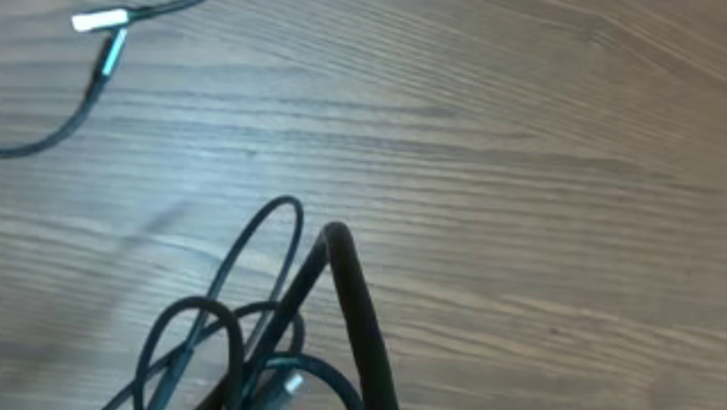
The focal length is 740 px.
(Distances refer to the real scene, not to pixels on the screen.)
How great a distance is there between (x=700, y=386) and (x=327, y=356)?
1.115 feet

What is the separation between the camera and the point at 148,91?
0.442m

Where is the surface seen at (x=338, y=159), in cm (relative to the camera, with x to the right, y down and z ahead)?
(-1.6, -2.8, 48.5)

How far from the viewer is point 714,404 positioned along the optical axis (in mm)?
604

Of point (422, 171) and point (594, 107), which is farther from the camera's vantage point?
point (594, 107)

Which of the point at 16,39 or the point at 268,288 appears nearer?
the point at 16,39

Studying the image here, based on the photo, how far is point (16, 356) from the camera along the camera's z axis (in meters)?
0.409

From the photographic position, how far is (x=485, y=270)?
1.717ft

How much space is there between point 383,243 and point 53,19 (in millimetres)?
235

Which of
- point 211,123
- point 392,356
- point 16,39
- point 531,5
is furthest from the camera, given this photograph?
point 531,5

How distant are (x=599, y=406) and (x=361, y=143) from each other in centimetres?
28.0

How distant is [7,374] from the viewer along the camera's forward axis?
16.03 inches

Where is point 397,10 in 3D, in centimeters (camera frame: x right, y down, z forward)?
(2.3, -12.9, 50.5)

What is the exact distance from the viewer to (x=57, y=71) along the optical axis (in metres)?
0.424

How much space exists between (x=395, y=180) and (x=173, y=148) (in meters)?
0.144

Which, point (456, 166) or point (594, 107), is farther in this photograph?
point (594, 107)

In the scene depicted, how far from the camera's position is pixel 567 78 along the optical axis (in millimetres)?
556

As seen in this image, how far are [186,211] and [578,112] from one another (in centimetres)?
30.0

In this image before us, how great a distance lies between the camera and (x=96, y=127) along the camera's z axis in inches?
16.95

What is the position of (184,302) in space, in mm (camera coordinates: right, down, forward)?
(-106, 58, 440)

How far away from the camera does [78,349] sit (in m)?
0.421

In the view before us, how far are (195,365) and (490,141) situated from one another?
0.253 metres

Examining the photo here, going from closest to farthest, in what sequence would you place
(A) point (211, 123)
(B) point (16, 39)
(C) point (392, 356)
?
1. (B) point (16, 39)
2. (A) point (211, 123)
3. (C) point (392, 356)
